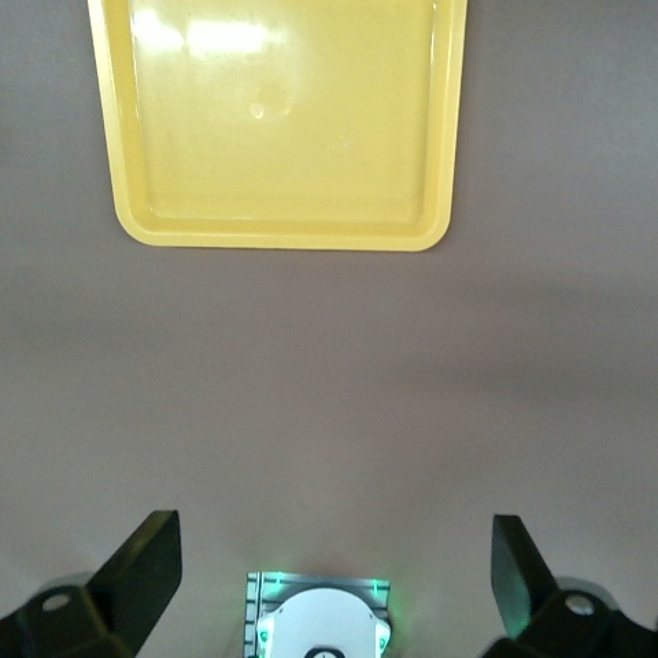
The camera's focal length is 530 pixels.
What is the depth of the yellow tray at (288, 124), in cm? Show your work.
Physical span ≈ 33.0 cm
Edge pixels: (106, 125), (455, 125)
Span in pixels = 455 − 106 = 349 px
Distance = focal length × physical span ÷ span in pixels = 530 × 33.0 ÷ 349 = 50.1 cm
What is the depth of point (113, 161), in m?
0.505
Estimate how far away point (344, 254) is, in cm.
57.2
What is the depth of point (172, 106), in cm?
51.5
